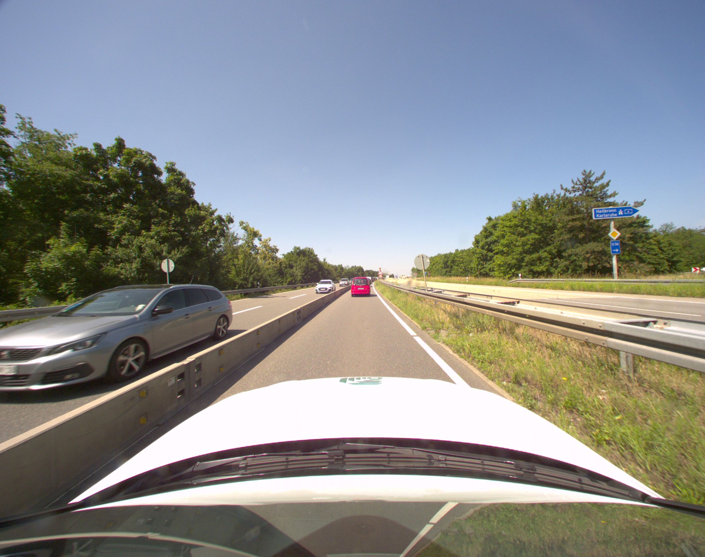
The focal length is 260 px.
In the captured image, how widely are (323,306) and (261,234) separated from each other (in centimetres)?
2604

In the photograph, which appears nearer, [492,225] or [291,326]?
[291,326]

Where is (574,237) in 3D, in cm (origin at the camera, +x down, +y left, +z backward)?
(-427, -2398, -2916)

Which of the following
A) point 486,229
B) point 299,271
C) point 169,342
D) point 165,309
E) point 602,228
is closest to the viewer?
point 169,342

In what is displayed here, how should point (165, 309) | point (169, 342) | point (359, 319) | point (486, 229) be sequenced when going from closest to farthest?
point (169, 342) < point (165, 309) < point (359, 319) < point (486, 229)

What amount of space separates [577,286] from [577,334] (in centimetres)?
1937

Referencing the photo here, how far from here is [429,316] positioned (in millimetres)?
8792

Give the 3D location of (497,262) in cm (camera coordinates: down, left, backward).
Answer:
(-189, -1897, -3582)

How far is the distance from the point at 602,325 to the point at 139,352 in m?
6.98

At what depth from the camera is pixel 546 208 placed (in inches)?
1238

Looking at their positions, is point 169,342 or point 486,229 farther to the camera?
point 486,229

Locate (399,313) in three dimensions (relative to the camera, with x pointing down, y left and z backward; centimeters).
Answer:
(155, -183, -1146)

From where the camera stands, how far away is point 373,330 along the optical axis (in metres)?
7.81

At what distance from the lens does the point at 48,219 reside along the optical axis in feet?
66.1

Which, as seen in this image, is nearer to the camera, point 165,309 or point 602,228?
point 165,309

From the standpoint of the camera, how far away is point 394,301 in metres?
15.6

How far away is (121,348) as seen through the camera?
14.8 ft

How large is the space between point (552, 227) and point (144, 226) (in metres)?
40.1

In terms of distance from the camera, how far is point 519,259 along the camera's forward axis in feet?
107

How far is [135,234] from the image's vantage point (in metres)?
18.2

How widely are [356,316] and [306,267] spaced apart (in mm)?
47849

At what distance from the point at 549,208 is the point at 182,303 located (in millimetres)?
38834

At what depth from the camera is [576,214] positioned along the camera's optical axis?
27892 millimetres
